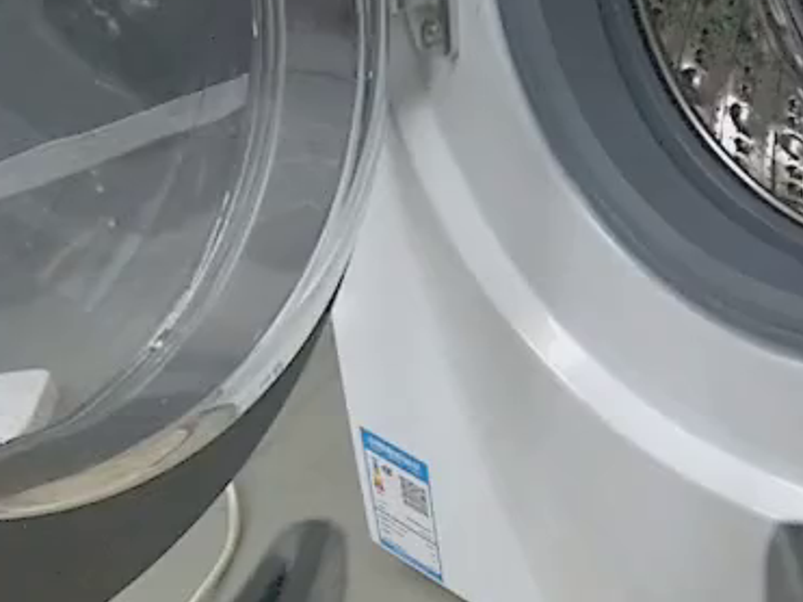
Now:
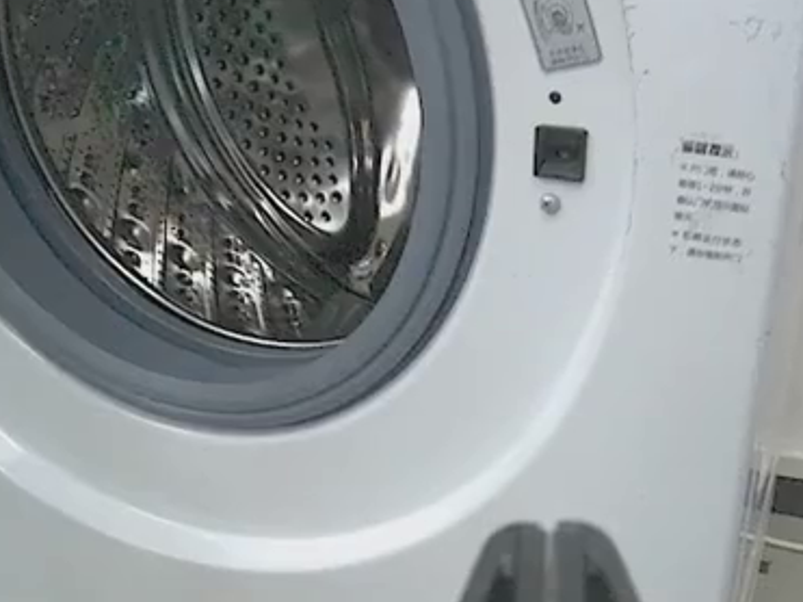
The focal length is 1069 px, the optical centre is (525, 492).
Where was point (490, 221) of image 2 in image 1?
out of view
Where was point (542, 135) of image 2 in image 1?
out of view
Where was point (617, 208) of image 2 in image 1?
out of view
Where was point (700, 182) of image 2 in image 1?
out of view
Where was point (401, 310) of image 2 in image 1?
out of view
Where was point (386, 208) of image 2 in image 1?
out of view
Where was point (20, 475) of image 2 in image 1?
[556, 360]
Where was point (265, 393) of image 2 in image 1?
out of view
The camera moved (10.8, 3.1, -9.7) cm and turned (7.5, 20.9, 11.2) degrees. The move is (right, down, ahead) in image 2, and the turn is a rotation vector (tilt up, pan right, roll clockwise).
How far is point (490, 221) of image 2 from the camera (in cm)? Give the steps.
Match in image 1: out of view, so can't triangulate
Depth by eye ≈ 47.3 cm
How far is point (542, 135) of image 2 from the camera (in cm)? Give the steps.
Match in image 1: out of view, so can't triangulate
Depth by eye ≈ 44.5 cm
